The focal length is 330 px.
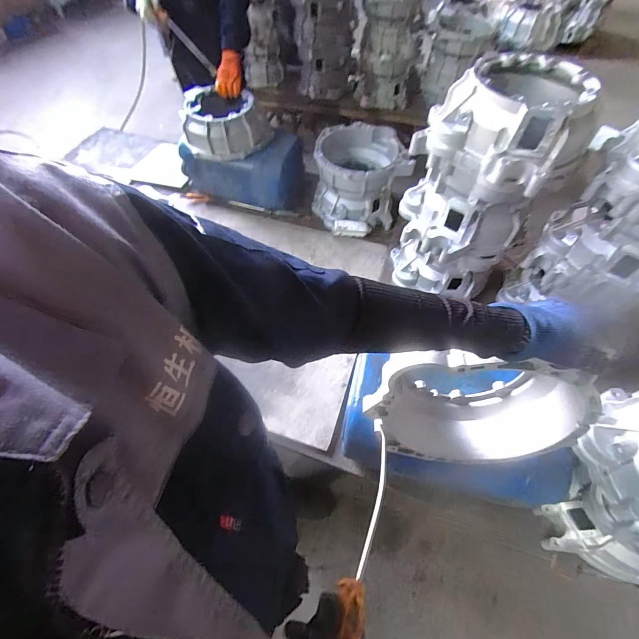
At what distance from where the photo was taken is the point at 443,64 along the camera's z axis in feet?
5.61

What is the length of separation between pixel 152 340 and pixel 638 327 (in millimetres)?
1412

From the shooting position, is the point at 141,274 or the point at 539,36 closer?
the point at 141,274

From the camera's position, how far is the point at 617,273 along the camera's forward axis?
31.85 inches

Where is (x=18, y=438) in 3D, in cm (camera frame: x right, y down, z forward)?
(-10.8, 4.3, 12.0)

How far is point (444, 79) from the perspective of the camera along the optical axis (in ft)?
5.76

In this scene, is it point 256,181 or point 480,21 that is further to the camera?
point 480,21

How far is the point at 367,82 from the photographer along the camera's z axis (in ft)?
6.09

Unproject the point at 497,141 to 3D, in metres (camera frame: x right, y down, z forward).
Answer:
(0.362, -0.363, 0.679)

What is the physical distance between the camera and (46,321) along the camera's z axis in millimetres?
148

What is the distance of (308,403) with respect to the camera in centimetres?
96.1

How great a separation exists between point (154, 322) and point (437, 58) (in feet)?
7.12

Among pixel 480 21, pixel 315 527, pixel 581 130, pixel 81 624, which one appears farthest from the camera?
pixel 480 21

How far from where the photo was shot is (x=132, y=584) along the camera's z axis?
0.16 metres

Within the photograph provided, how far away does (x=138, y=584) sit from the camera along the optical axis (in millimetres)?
161

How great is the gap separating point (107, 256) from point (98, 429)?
0.08m

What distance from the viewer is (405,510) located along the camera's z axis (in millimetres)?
1188

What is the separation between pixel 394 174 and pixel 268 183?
0.50 m

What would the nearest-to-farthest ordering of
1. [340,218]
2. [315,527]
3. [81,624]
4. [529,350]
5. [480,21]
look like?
[81,624] → [529,350] → [315,527] → [340,218] → [480,21]

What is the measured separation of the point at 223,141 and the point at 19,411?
1275mm

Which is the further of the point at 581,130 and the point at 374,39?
the point at 374,39

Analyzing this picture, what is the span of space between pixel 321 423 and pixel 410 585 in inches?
26.61

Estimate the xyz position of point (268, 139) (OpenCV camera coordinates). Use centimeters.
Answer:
(-19.4, -68.0, 125.9)
